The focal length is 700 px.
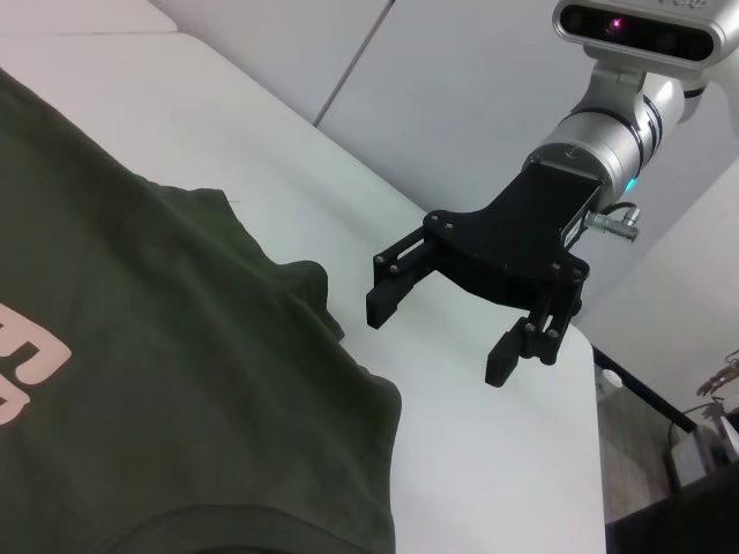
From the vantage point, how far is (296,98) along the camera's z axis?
0.813 meters

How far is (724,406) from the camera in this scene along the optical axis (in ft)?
6.953

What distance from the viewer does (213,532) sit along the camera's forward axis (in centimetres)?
30.0

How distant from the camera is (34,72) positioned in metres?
0.534

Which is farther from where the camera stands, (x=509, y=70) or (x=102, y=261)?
(x=509, y=70)

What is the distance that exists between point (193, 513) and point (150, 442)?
0.130 ft

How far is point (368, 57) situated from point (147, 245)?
43.9 centimetres

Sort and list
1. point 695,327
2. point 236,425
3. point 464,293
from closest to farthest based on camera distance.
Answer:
point 236,425 → point 464,293 → point 695,327

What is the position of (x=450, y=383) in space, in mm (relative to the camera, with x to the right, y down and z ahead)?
(67, 77, 532)

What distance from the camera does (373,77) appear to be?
0.779m

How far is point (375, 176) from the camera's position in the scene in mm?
801

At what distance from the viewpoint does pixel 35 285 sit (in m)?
0.362

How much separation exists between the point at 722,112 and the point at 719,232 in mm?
1352

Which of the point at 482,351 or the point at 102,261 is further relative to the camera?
the point at 482,351

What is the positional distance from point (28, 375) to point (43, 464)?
0.048 m

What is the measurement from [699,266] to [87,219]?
6.132 ft

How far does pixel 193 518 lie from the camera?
0.992 feet

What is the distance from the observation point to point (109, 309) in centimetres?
37.5

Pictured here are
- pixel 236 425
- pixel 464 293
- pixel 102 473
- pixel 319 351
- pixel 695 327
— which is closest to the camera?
pixel 102 473

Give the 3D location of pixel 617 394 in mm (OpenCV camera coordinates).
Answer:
(861, 381, 2393)

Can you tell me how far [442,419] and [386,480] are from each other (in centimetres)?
10.1

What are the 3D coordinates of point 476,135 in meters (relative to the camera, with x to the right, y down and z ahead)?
(0.124, -0.159, 0.767)

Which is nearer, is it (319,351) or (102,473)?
(102,473)
